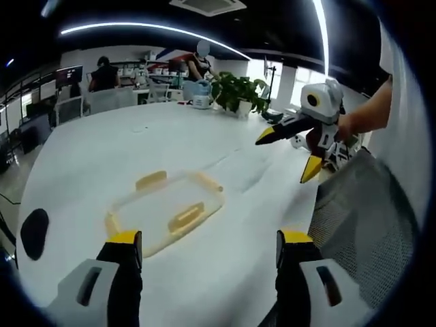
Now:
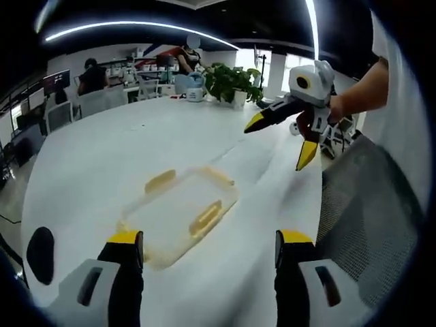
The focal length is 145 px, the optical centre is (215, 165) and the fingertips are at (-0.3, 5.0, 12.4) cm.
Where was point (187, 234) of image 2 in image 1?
[167, 231]
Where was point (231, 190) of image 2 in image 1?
[219, 195]
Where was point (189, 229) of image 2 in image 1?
[168, 226]
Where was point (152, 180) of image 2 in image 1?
[143, 178]
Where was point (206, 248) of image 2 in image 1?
[186, 247]
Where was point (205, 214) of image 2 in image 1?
[185, 213]
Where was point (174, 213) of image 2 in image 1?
[159, 211]
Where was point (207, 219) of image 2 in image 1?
[187, 219]
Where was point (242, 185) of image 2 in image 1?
[231, 192]
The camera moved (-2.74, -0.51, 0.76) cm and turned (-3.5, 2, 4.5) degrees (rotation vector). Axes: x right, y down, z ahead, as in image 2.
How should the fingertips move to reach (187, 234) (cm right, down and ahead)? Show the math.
In image 1: (167, 231)
Lens distortion: too large to triangulate
Depth ≈ 17.3 cm
Right of the camera ≈ -3.6 cm
Down from the camera ≈ 9.1 cm
From the fingertips = (right, down, depth) - fingertips = (-3.6, 9.1, 17.3) - (-0.3, 5.0, 12.4) = (-3.3, 4.1, 4.9) cm
Would the fingertips close on that exact spot? no
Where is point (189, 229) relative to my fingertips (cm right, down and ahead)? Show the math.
In image 1: (168, 226)
Lens distortion: too large to triangulate
Depth ≈ 15.2 cm
Right of the camera ≈ -2.9 cm
Down from the camera ≈ 7.3 cm
From the fingertips = (right, down, depth) - fingertips = (-2.9, 7.3, 15.2) - (-0.3, 5.0, 12.4) = (-2.6, 2.3, 2.8) cm
Would the fingertips close on that exact spot? no
